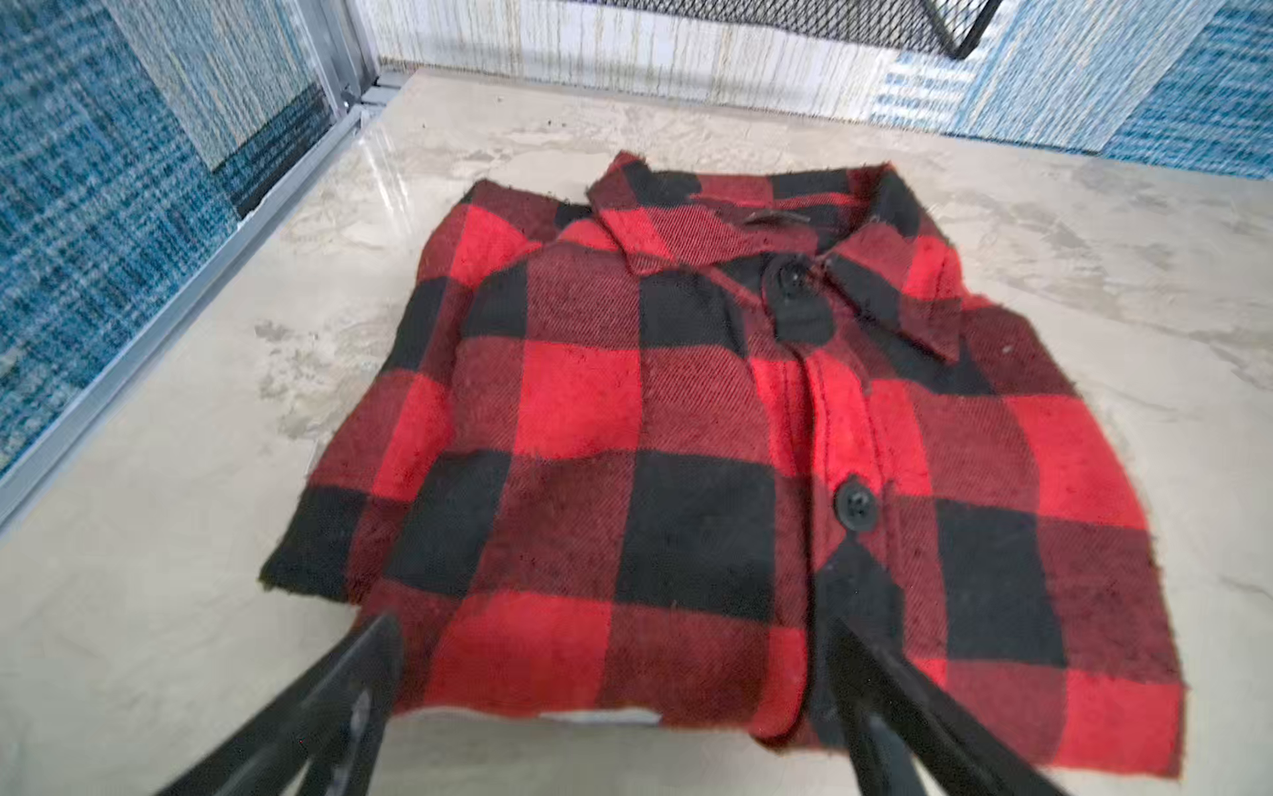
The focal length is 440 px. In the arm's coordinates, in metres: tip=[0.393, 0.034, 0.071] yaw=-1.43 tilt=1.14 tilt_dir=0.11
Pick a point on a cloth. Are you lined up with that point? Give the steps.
Cloth: pixel (700, 429)
Spot straight below the gripper: (605, 651)
Gap right in the picture ≈ 0.028 m
Gap up in the picture ≈ 0.053 m
Picture right, in the arm's axes = (cos(yaw), sin(yaw)) = (cos(-1.43), sin(-1.43)) = (0.140, -0.990)
Picture up, in the arm's axes = (-sin(yaw), cos(yaw)) = (0.990, 0.140)
Move = gap right · picture right + gap up · picture up = 0.028 · (0.140, -0.990) + 0.053 · (0.990, 0.140) = (0.056, -0.020) m
Goal = tip + move = (0.393, 0.034) + (0.056, -0.020) = (0.449, 0.014) m
Length of the move = √(0.056² + (-0.020)²) = 0.059 m
Lined up (within 0.02 m)? 0.059 ≥ 0.02, so no
